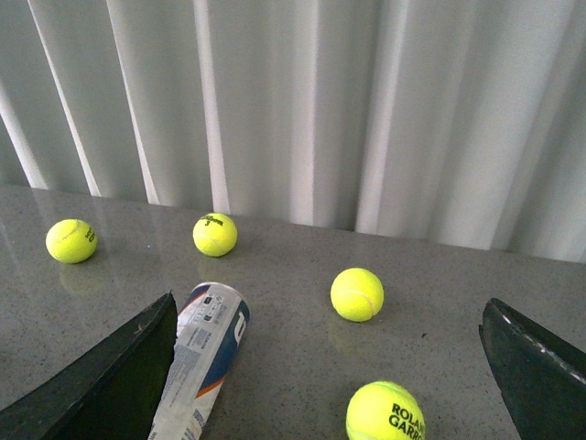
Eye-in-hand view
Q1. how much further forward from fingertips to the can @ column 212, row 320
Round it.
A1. approximately 8 in

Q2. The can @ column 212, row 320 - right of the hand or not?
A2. no

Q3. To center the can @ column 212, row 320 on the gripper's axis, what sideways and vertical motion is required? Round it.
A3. 4 in to the left, then 8 in down

